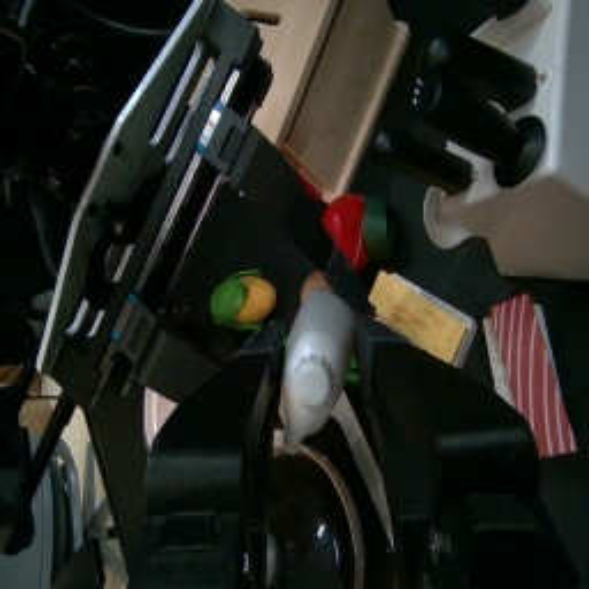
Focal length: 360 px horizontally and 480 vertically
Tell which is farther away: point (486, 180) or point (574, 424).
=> point (574, 424)
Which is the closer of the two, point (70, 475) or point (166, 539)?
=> point (166, 539)
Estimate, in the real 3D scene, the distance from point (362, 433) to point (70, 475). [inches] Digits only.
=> 65.0
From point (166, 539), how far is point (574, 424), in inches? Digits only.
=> 10.5
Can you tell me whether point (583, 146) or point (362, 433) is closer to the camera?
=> point (583, 146)
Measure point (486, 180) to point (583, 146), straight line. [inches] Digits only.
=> 1.5
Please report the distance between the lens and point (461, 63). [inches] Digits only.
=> 5.9
